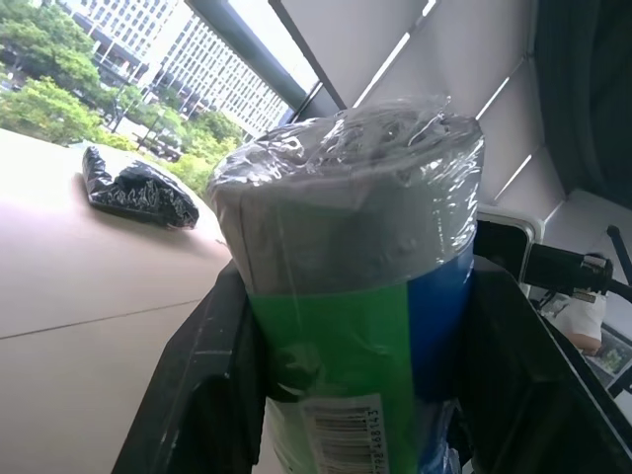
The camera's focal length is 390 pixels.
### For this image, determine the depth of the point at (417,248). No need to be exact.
62 mm

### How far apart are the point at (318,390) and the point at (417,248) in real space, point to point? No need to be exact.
31 mm

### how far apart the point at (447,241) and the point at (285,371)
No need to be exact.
37 mm

